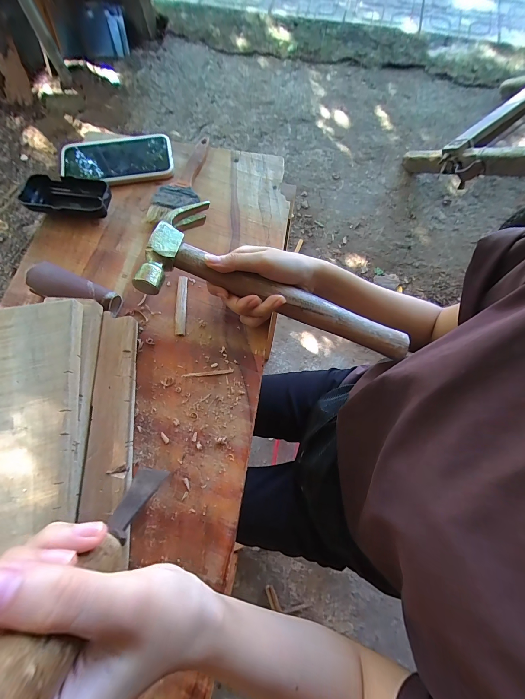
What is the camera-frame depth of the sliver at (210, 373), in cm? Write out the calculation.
Edge pixels: (182, 376), (233, 371)
Real size across the view ~ 5.8 cm
Size in the image = sqrt((233 - 182)**2 + (376 - 371)**2) = 51 px
Focal length ~ 290 px
Distance from the camera = focal length * real size / size in the image = 290 * 5.8 / 51 = 33.0 cm
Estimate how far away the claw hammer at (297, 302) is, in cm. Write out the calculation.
Edge pixels: (137, 270), (408, 342)
Real size across the view ~ 31.8 cm
Size in the image = sqrt((408 - 137)**2 + (342 - 270)**2) = 280 px
Distance from the camera = focal length * real size / size in the image = 290 * 31.8 / 280 = 32.9 cm
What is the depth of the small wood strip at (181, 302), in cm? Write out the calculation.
Edge pixels: (182, 276), (179, 336)
Real size across the view ~ 7.4 cm
Size in the image = sqrt((182 - 179)**2 + (336 - 276)**2) = 60 px
Distance from the camera = focal length * real size / size in the image = 290 * 7.4 / 60 = 35.8 cm
